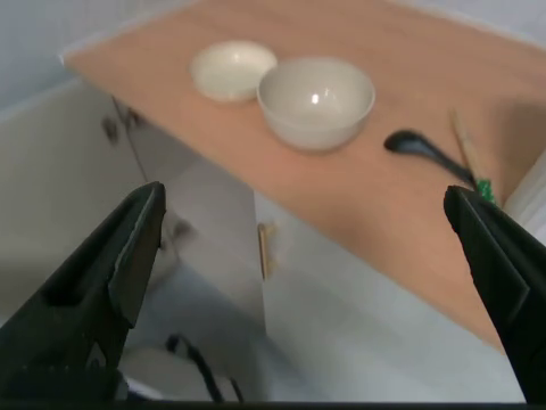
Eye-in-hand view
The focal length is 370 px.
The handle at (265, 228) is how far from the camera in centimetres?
55.2 centimeters

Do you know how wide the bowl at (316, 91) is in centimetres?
14.1 centimeters

